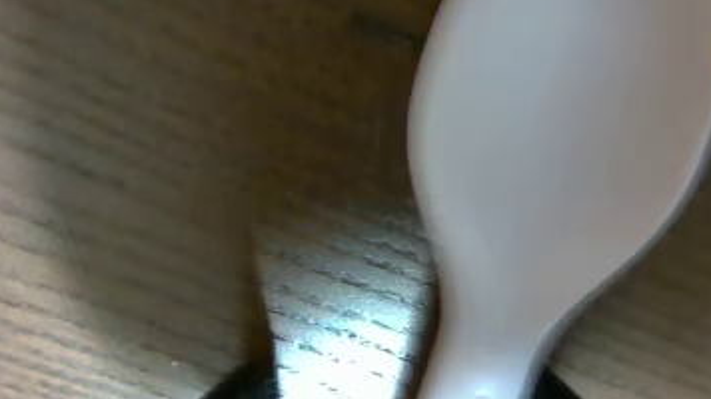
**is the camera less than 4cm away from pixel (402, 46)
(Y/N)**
N.

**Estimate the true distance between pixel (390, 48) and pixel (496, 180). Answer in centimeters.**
2.1cm.

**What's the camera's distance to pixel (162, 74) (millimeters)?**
80mm.

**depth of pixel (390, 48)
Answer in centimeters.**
7.7cm.

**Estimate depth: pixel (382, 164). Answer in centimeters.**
8.4cm.

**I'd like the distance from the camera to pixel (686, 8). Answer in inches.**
2.8in.

